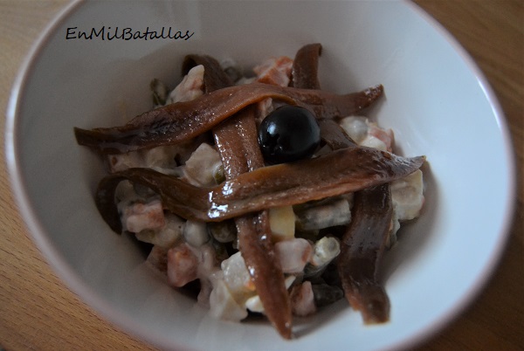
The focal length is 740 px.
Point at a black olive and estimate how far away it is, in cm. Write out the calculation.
Pixel: (288, 134)
Endpoints: (260, 148), (316, 121)
Span in the image = √((316 − 260)² + (148 − 121)²) = 62 px
Actual span ≈ 1.8 cm
Distance = focal length × actual span / span in the image = 740 × 1.8 / 62 = 21.5 cm
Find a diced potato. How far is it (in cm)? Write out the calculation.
Pixel: (408, 196)
Endpoints: (403, 220), (417, 169)
Span in the image = √((417 − 403)² + (220 − 169)²) = 53 px
Actual span ≈ 1.6 cm
Distance = focal length × actual span / span in the image = 740 × 1.6 / 53 = 22.3 cm
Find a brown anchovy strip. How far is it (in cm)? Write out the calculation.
Pixel: (263, 186)
Endpoints: (98, 204), (423, 162)
Span in the image = √((423 − 98)² + (204 − 162)²) = 328 px
Actual span ≈ 9.3 cm
Distance = focal length × actual span / span in the image = 740 × 9.3 / 328 = 21.0 cm
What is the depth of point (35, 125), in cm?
20.3
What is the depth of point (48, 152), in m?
0.204
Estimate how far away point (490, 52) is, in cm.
27.8
